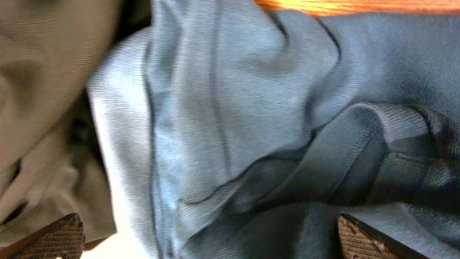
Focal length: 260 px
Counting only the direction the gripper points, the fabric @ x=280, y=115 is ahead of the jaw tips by 2 in.
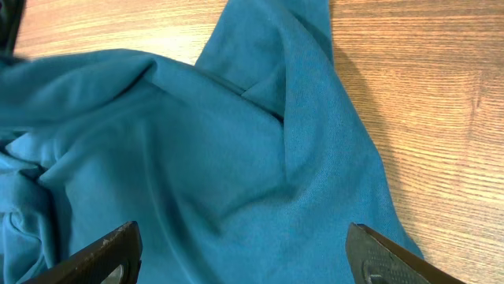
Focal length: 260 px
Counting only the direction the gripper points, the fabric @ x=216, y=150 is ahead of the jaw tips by 7 in.
